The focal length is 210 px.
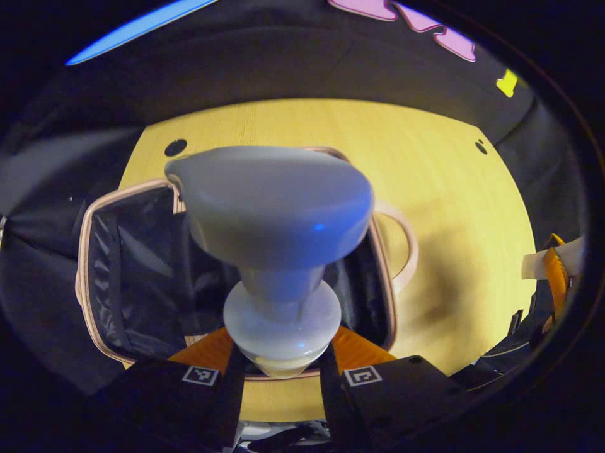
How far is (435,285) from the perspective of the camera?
272 mm

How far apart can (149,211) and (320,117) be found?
376 mm

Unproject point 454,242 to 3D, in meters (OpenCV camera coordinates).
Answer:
(0.286, 0.032, 0.302)

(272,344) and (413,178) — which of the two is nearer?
(272,344)

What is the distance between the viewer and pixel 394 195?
0.326 metres

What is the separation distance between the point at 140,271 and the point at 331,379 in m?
0.286

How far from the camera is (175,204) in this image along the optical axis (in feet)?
0.823

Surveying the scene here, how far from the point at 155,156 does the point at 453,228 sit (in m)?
0.634

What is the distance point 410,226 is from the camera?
0.290 meters

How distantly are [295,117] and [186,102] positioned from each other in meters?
0.241

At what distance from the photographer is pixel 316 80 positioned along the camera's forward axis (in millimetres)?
306

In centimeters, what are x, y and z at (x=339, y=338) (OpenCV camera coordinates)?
(2.3, 7.5, 10.3)

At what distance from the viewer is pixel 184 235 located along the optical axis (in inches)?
9.29

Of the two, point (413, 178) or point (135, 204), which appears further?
point (413, 178)

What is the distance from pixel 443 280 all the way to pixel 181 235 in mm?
415

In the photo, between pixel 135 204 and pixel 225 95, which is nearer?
pixel 135 204

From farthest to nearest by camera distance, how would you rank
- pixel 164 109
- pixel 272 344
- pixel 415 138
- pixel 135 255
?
pixel 415 138
pixel 164 109
pixel 135 255
pixel 272 344

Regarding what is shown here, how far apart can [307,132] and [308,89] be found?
12.7 cm

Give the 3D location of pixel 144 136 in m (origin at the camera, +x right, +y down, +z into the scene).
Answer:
(-0.382, -0.259, 0.336)

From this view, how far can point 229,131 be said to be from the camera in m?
0.352

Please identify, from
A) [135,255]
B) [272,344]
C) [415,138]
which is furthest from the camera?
[415,138]

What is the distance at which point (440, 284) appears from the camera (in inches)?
10.74

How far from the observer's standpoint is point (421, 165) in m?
0.353
